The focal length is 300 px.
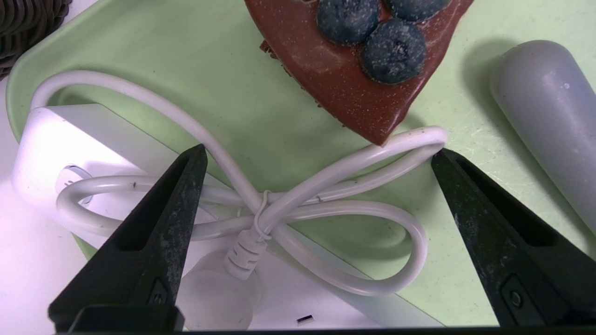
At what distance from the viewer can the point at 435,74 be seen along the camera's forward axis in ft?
0.375

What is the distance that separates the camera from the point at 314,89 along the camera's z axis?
8.3 cm

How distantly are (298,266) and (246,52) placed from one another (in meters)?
0.092

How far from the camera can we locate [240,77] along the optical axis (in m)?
0.130

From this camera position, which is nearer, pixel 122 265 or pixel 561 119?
pixel 122 265

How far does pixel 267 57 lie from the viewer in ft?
0.413

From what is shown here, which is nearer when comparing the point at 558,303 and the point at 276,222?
the point at 558,303

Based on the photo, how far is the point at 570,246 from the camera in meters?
0.072

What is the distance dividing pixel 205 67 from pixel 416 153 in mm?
96

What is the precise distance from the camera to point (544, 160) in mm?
106

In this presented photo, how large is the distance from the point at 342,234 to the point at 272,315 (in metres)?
0.047

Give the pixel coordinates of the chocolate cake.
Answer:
[335,74]

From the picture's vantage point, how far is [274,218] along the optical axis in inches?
4.14

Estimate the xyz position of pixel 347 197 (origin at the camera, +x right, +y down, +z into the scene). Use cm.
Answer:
(2.1, 1.2, 12.8)

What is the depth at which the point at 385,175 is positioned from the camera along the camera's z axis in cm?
11.7

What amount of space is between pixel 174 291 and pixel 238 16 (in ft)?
0.348

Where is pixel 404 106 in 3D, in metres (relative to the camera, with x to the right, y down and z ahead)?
(0.028, -0.017, 0.080)

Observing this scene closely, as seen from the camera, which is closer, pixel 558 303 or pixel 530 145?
pixel 558 303
